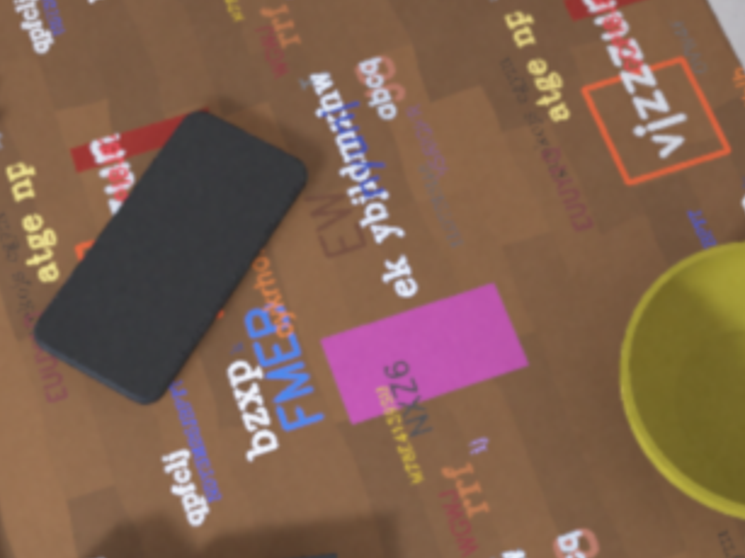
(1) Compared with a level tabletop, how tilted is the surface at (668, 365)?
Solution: 29°.
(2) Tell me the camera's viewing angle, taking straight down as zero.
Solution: 25°.
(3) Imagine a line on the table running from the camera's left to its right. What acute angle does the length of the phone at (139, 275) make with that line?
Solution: 60°.
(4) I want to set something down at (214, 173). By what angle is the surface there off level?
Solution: 0°.
